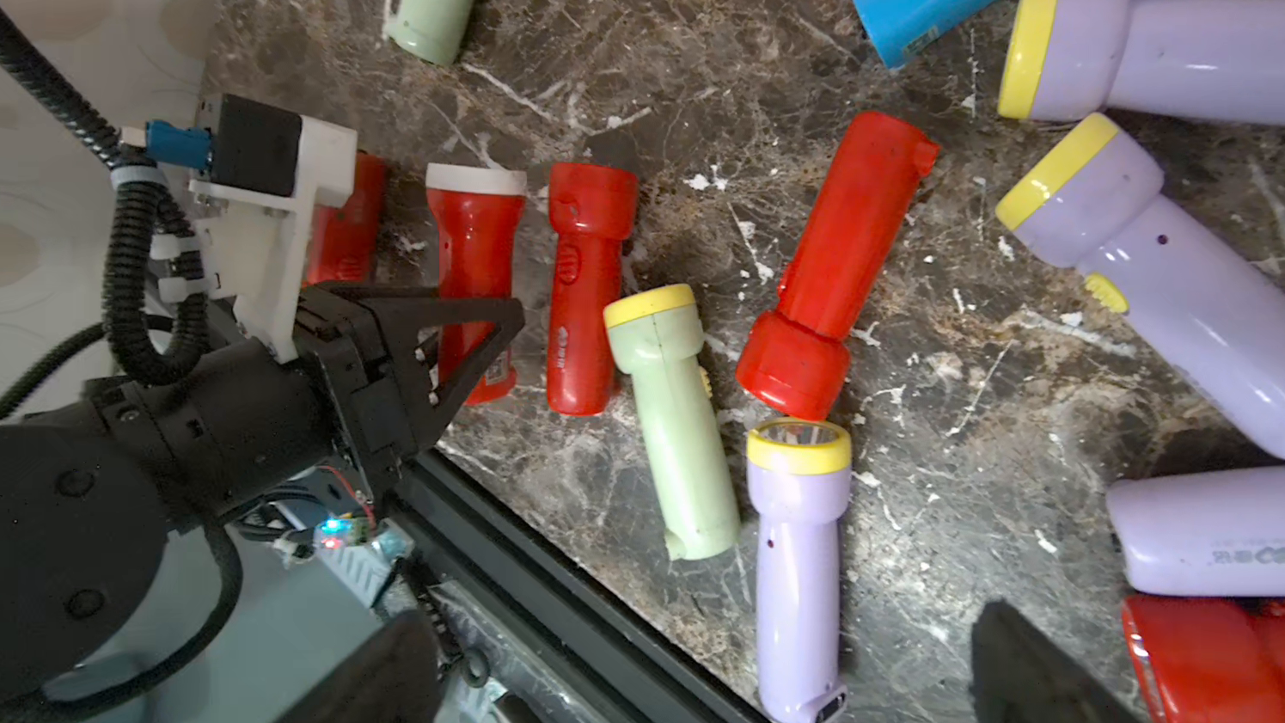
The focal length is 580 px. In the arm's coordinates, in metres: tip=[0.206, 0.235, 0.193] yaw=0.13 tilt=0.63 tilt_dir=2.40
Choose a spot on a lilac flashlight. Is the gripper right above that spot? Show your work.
Lilac flashlight: at (794, 450)
Going straight down, the gripper lands at: (878, 430)
Error right in the image: about -0.028 m
Error up in the image: about -0.002 m
Image right, in the arm's axes = (cos(yaw), sin(yaw)) = (cos(0.13), sin(0.13)) = (0.992, 0.130)
Image up, in the arm's axes = (-sin(yaw), cos(yaw)) = (-0.130, 0.992)
Move = error right * image right + error up * image up = -0.028 * (0.992, 0.130) + (-0.002) * (-0.130, 0.992) = (-0.028, -0.006) m
New position = tip + move = (0.206, 0.235) + (-0.028, -0.006) = (0.178, 0.229) m
Distance to move = sqrt((-0.028)^2 + (-0.006)^2) = 0.029 m
Lined up (within 0.02 m)? 0.029 >= 0.02, so no
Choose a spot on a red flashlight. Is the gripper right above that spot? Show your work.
Red flashlight: at (794, 361)
Going straight down, the gripper lands at: (878, 430)
Error right in the image: about -0.028 m
Error up in the image: about 0.032 m
Image right, in the arm's axes = (cos(yaw), sin(yaw)) = (cos(0.13), sin(0.13)) = (0.992, 0.130)
Image up, in the arm's axes = (-sin(yaw), cos(yaw)) = (-0.130, 0.992)
Move = error right * image right + error up * image up = -0.028 * (0.992, 0.130) + 0.032 * (-0.130, 0.992) = (-0.032, 0.028) m
New position = tip + move = (0.206, 0.235) + (-0.032, 0.028) = (0.174, 0.263) m
Distance to move = sqrt((-0.032)^2 + 0.028^2) = 0.043 m
Lined up (within 0.02 m)? 0.043 >= 0.02, so no
